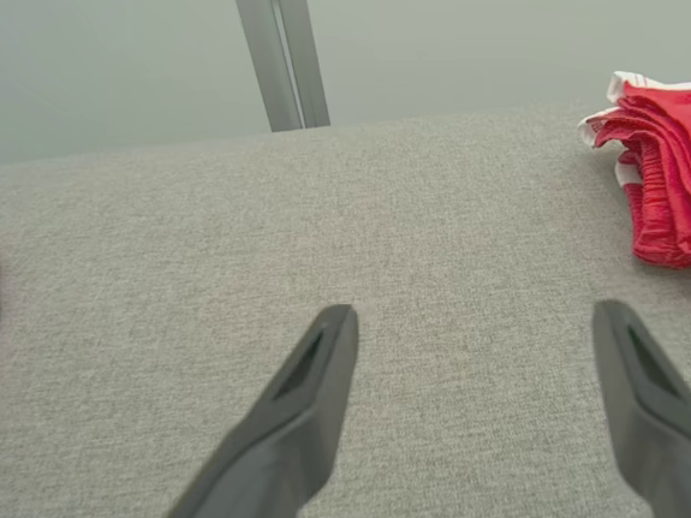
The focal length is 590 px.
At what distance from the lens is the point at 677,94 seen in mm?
290

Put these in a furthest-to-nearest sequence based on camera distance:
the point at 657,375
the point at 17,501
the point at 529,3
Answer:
the point at 529,3
the point at 17,501
the point at 657,375

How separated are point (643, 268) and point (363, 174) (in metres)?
0.175

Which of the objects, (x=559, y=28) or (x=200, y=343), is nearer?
(x=200, y=343)

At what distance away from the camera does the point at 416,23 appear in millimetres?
692

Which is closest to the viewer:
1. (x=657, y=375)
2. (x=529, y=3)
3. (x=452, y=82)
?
(x=657, y=375)

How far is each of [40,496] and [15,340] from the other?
0.090 metres

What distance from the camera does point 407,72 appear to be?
2.381ft

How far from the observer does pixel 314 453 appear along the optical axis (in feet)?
0.275

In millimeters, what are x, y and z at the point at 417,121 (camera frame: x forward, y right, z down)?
(439, 53, -101)

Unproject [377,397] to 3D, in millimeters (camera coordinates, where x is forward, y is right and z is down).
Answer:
(218, 12, 51)

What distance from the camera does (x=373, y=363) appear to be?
0.758 ft

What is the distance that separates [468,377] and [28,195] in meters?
0.320

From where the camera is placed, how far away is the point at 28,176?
44.6 cm

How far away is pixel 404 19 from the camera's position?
690 millimetres

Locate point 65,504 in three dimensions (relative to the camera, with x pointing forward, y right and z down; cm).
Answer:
(20.6, -9.0, 8.0)

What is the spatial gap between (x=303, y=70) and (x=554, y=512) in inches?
25.66

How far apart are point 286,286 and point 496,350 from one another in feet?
0.334

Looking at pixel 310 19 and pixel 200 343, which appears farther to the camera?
pixel 310 19

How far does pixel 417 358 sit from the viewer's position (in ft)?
0.752

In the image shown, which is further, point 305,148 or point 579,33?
point 579,33

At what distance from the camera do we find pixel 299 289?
0.898 feet
